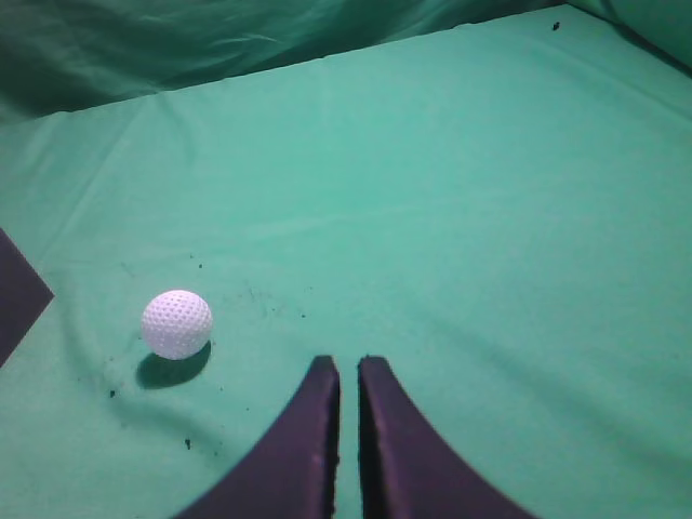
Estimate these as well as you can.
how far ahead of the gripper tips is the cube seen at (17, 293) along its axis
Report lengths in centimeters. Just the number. 21.7
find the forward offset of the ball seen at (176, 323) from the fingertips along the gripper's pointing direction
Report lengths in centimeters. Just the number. 14.7
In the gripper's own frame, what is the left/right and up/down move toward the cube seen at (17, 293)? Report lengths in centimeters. left 21.4; down 10.7
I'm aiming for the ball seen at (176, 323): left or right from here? left
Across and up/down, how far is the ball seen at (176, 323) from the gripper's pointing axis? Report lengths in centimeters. left 8.8; down 8.8
